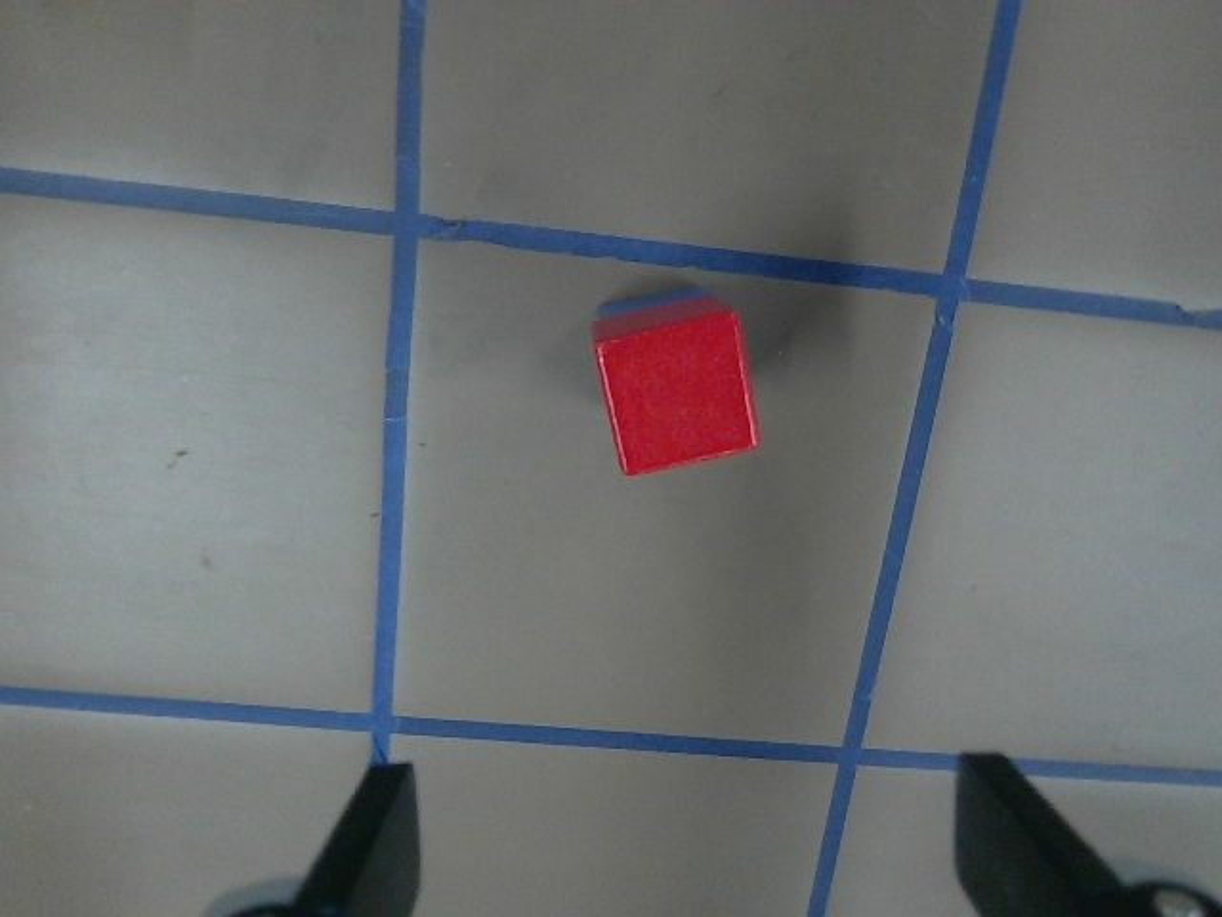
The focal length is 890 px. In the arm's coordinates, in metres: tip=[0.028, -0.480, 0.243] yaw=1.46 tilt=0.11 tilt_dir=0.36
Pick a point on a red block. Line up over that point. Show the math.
Red block: pixel (673, 354)
Spot straight below the gripper: (612, 469)
Gap right in the picture ≈ 0.017 m
Gap up in the picture ≈ 0.061 m
Picture right, in the arm's axes = (cos(yaw), sin(yaw)) = (cos(1.46), sin(1.46)) = (0.111, 0.994)
Picture up, in the arm's axes = (-sin(yaw), cos(yaw)) = (-0.994, 0.111)
Move = gap right × picture right + gap up × picture up = 0.017 × (0.111, 0.994) + 0.061 × (-0.994, 0.111) = (-0.059, 0.024) m
Goal = tip + move = (0.028, -0.480) + (-0.059, 0.024) = (-0.031, -0.456) m
Length of the move = √((-0.059)² + 0.024²) = 0.064 m
Lined up before moving (within 0.02 m)? 0.064 ≥ 0.02, so no
